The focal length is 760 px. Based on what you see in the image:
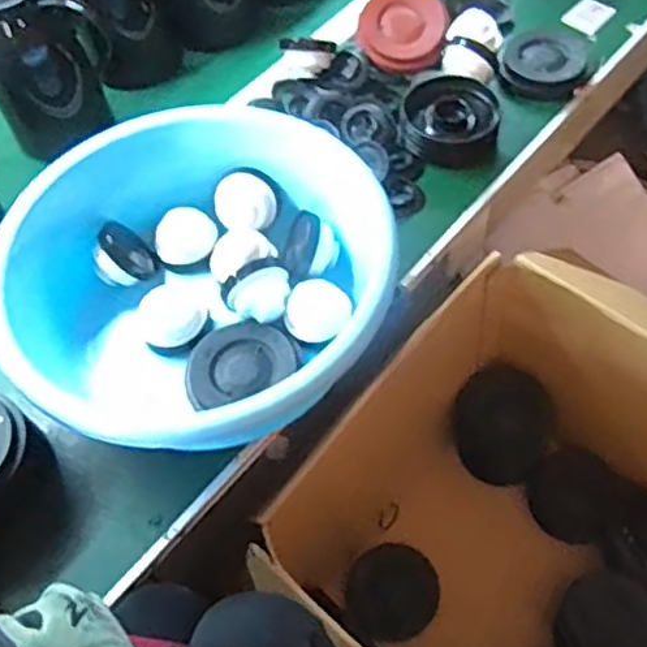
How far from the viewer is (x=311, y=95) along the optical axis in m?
0.981

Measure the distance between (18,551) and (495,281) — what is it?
0.605m

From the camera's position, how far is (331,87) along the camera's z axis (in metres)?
1.016

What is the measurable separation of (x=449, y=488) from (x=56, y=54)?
78.1cm

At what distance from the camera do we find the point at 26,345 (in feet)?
2.675

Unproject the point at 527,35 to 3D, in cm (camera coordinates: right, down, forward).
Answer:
(28.5, -40.1, 104.2)

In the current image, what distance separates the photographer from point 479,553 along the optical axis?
1078 mm

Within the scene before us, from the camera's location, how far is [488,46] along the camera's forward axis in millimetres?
1002

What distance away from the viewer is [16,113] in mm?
977

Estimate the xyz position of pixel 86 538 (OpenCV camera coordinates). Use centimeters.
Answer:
(-22.8, 20.7, 75.1)

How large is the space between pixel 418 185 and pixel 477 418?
1.455 ft

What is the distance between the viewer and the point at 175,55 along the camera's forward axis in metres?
1.080

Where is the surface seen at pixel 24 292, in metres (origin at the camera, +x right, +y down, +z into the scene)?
(-0.318, -0.034, 0.824)

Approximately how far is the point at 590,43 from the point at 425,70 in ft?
0.808

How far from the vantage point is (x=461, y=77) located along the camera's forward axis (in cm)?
96.0

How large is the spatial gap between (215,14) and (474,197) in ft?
1.528

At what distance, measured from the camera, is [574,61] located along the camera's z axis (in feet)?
3.291
